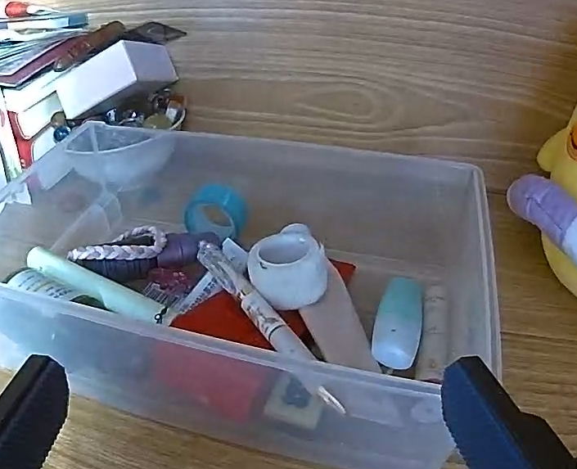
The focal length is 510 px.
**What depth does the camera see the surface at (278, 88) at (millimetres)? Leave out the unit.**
389

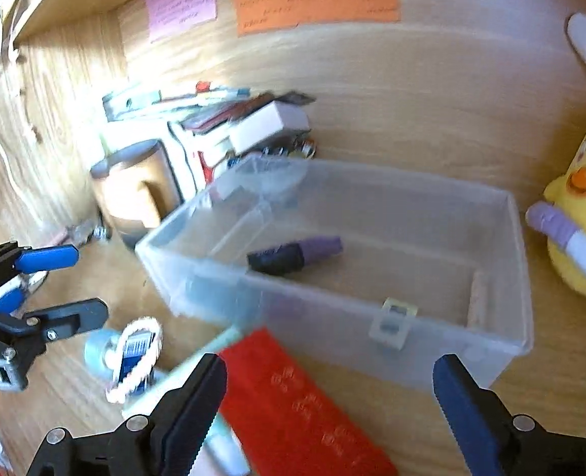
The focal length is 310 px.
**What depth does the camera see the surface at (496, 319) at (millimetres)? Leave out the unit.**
167

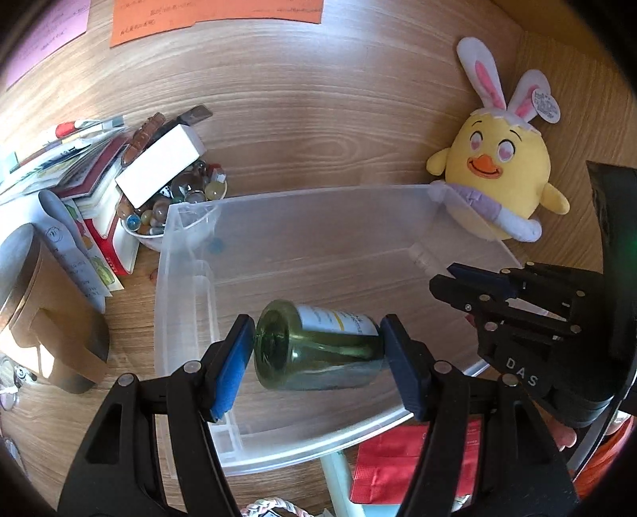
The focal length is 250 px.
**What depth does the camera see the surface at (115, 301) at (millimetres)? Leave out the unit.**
168

